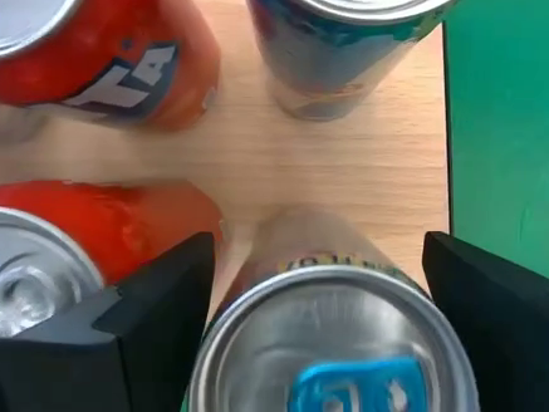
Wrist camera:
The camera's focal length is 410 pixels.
How far into the scene is the blue Red Bull can at x=344, y=14, counting from the camera?
Answer: 2.8 in
For pointing straight at the blue Red Bull can at x=344, y=14, is the needed shift up or down in the camera frame?
Answer: up
